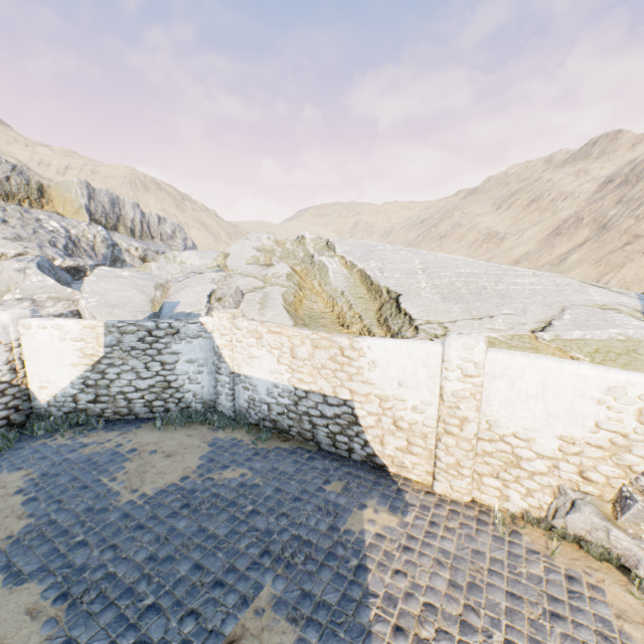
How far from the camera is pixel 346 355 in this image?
7.38 meters

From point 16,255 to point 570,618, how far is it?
22.2 meters

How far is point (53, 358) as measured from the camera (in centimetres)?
910

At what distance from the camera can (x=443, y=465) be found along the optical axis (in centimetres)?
646

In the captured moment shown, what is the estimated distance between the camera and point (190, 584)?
472 centimetres

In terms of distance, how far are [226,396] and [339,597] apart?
605 cm

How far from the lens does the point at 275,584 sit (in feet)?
15.5

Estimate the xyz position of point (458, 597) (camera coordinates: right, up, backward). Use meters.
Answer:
(1.93, -3.89, -4.55)

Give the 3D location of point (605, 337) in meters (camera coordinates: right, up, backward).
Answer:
(6.61, -0.36, -7.51)

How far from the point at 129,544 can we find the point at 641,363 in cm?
1091

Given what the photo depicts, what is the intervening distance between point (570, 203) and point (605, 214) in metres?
18.0

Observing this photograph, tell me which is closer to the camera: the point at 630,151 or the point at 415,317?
the point at 415,317

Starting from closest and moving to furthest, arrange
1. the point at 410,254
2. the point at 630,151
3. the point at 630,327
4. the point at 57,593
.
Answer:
the point at 57,593
the point at 630,327
the point at 410,254
the point at 630,151

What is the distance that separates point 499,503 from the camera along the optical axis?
20.2 feet

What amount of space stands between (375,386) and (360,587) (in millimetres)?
3492

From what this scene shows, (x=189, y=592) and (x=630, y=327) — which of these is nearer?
(x=189, y=592)

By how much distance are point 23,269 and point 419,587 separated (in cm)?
1774

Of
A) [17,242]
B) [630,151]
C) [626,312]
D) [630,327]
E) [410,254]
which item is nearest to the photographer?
[630,327]

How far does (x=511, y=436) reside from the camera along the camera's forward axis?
19.2 feet

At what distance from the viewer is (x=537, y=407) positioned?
558cm

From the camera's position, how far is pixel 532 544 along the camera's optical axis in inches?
212

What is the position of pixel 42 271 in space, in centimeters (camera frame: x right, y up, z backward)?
(-1243, 226, -1434)
